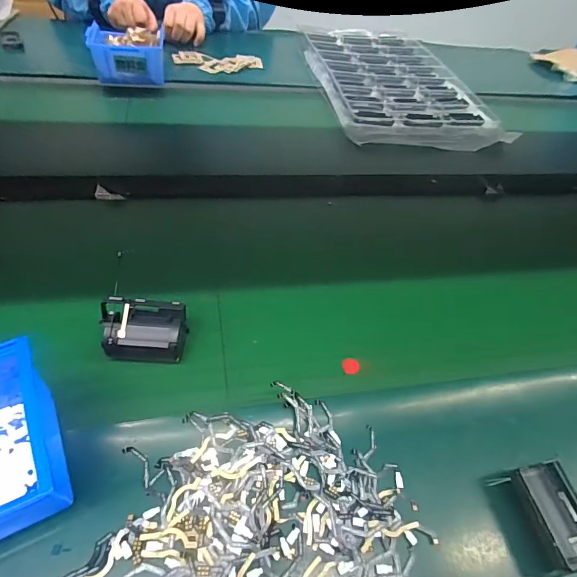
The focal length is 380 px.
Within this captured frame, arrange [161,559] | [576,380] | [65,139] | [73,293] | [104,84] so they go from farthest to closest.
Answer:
[65,139] → [104,84] → [73,293] → [576,380] → [161,559]

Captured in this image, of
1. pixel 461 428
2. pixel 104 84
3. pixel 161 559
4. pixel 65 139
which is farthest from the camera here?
pixel 65 139

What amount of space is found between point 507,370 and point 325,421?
19.9cm

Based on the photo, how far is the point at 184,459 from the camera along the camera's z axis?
28.8cm

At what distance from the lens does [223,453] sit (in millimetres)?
294

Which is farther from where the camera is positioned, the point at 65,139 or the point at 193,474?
the point at 65,139

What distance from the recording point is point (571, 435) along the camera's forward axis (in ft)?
1.111

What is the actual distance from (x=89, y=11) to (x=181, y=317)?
919 mm

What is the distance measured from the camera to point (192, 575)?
0.810 ft

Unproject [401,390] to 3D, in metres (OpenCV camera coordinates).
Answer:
(0.104, 0.095, 0.354)

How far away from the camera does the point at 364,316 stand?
0.451 m

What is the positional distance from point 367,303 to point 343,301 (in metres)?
0.030

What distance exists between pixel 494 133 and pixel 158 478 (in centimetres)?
78.1

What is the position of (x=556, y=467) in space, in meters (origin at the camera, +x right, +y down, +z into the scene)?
(0.218, 0.146, 0.313)

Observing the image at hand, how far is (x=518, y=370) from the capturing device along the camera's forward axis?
38.3 centimetres

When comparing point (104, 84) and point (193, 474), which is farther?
point (104, 84)

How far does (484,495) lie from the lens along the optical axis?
0.313 meters

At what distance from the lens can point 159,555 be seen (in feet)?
0.829

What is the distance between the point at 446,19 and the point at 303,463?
2.283 metres

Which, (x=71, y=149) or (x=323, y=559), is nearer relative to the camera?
(x=323, y=559)

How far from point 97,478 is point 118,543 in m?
0.046

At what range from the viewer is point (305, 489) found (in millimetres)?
287

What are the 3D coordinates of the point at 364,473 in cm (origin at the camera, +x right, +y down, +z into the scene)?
(5.9, 14.4, 29.9)
